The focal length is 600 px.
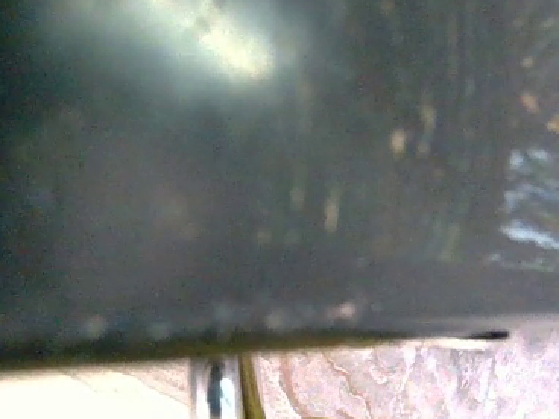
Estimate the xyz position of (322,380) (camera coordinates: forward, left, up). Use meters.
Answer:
(0.177, -0.013, -0.051)

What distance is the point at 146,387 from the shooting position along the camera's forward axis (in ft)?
0.423

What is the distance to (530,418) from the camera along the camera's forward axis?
12.97 inches

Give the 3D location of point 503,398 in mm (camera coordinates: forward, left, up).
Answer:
(291, -109, -92)

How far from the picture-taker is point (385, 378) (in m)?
0.204

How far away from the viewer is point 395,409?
21.4cm

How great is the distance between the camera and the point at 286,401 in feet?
0.545

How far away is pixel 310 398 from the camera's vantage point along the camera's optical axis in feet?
0.572

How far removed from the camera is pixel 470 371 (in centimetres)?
25.5

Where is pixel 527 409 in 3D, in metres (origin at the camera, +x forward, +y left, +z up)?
(0.322, -0.133, -0.107)

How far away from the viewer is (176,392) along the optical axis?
0.445ft

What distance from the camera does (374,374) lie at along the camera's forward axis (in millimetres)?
198
